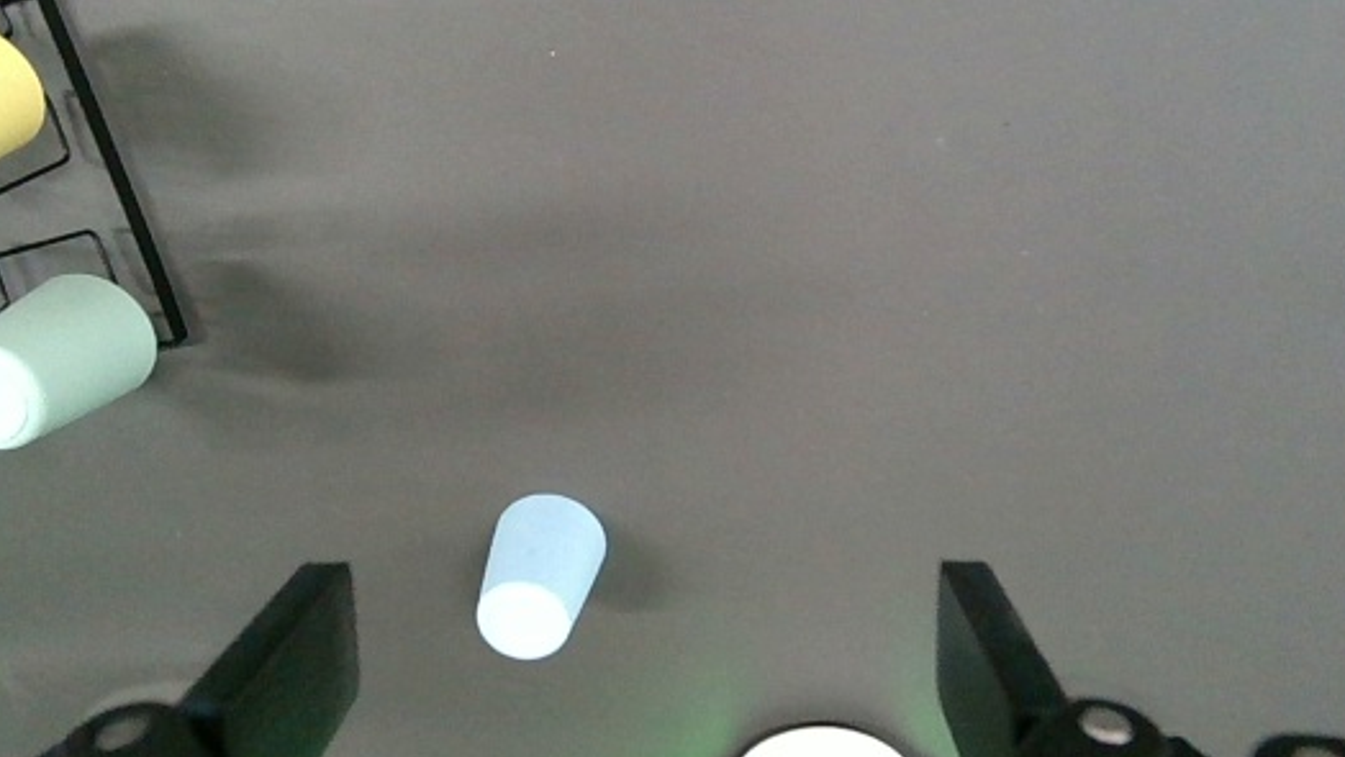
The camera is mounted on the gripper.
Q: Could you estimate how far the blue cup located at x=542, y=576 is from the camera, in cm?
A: roughly 58.5 centimeters
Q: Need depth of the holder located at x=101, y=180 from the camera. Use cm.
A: roughly 60.7 centimeters
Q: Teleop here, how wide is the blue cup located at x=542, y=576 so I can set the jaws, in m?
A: roughly 0.066 meters
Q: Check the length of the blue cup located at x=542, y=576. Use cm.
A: roughly 11.1 centimeters
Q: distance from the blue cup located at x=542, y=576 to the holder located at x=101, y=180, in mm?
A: roughly 363 millimeters
